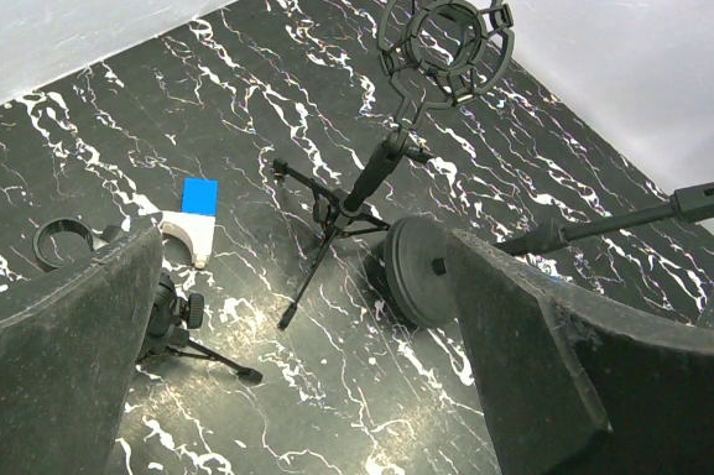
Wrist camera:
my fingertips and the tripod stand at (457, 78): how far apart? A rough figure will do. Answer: Approximately 23 centimetres.
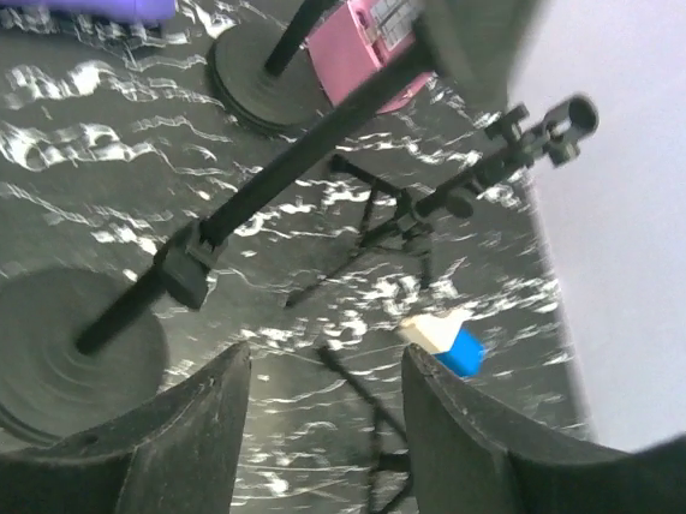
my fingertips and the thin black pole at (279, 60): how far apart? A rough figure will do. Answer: Approximately 35 centimetres.
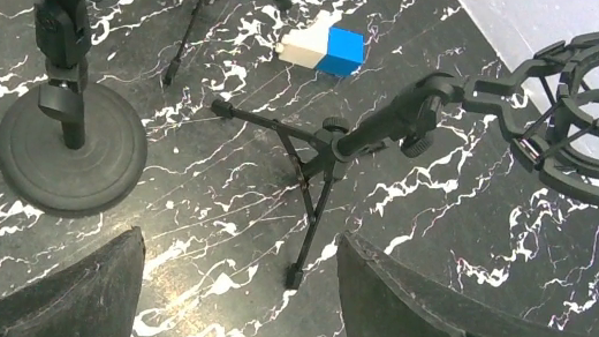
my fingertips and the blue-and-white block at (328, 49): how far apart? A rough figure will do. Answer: Approximately 33 centimetres.
